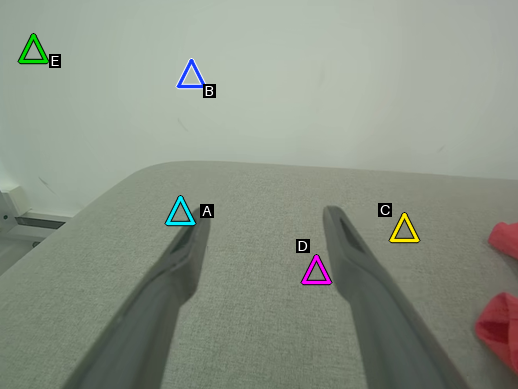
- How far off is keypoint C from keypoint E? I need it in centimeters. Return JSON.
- {"estimate_cm": 87}
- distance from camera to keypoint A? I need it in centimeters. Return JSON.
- {"estimate_cm": 37}
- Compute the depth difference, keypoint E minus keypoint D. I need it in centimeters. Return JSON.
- {"estimate_cm": 40}
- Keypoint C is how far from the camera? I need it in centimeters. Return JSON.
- {"estimate_cm": 31}
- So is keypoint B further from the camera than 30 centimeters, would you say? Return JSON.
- {"estimate": true}
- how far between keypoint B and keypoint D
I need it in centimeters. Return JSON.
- {"estimate_cm": 53}
